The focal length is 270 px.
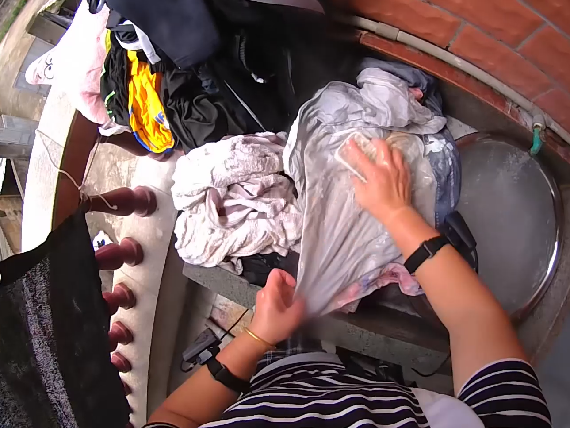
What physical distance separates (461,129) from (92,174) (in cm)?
623.4

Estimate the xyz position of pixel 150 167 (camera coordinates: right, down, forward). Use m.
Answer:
(-0.554, -0.184, 1.007)

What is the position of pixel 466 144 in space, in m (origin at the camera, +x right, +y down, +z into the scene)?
(0.376, -0.145, 0.464)

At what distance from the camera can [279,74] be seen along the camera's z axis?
39.9 centimetres

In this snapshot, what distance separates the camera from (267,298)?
16.16 inches

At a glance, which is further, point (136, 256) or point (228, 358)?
point (136, 256)

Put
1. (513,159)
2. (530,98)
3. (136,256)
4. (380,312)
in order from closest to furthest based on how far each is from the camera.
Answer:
(530,98)
(513,159)
(380,312)
(136,256)

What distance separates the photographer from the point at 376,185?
0.42 meters

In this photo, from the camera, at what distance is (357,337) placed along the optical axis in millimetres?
443

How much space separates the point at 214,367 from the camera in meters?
0.35

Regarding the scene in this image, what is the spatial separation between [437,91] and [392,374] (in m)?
0.65

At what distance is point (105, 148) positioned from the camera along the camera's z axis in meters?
4.65

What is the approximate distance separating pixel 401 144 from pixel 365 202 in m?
0.13

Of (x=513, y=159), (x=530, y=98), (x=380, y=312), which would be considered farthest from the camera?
(x=380, y=312)

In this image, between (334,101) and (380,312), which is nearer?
(334,101)

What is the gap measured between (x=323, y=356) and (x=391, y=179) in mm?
358

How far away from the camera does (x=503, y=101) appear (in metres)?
0.36

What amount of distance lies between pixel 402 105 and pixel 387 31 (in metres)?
0.15

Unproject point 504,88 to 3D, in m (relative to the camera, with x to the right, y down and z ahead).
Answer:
(0.394, -0.229, 0.335)

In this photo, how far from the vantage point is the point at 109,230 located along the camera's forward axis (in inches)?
189.62

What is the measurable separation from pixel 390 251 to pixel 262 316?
0.25m

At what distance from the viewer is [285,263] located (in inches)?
19.10
